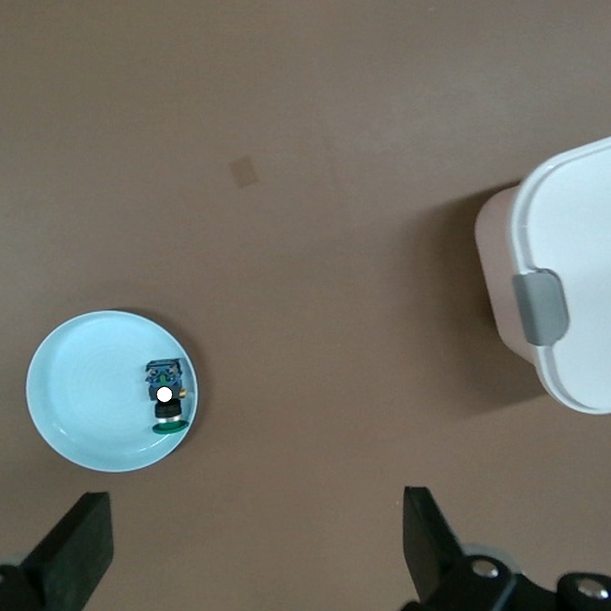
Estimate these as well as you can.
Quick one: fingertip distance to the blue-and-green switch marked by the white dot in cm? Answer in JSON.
{"value_cm": 38.8}
